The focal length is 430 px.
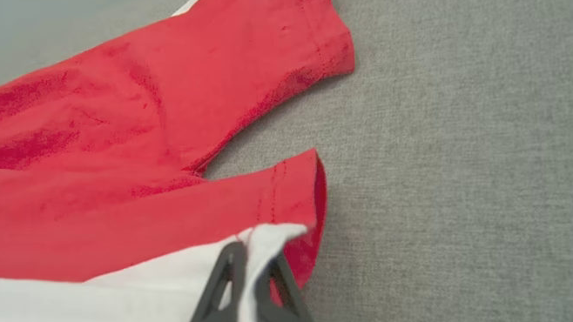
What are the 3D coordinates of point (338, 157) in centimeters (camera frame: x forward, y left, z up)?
(20.0, -2.3, 0.1)

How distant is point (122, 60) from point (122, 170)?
0.121 meters

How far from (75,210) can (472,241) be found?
0.168 metres

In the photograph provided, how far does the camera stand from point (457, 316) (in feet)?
0.461

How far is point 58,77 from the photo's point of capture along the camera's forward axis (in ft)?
1.000

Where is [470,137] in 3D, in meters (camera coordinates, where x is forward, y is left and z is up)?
(0.186, -0.074, 0.009)

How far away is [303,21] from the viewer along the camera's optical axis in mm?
252

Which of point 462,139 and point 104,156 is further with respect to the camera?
point 104,156

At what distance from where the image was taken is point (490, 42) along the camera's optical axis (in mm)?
220

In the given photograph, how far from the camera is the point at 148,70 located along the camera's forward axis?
0.900 ft

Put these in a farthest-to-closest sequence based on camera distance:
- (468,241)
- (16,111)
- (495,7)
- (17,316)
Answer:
(16,111)
(495,7)
(468,241)
(17,316)

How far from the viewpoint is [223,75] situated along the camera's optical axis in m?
0.249

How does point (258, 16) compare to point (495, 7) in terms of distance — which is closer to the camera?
point (495, 7)

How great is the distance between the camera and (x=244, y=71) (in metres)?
0.243

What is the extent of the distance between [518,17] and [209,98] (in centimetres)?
15.6

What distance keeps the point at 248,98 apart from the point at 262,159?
0.037 m

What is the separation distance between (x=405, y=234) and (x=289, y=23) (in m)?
0.144

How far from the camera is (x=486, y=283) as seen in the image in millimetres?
145

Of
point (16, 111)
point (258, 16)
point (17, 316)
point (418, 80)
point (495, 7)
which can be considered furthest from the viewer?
point (16, 111)

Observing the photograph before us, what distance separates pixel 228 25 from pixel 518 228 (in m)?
0.198

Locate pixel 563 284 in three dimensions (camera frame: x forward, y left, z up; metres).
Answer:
(0.138, -0.086, -0.038)

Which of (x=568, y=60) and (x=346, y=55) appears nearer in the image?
(x=568, y=60)

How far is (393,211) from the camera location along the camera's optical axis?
17.3 centimetres
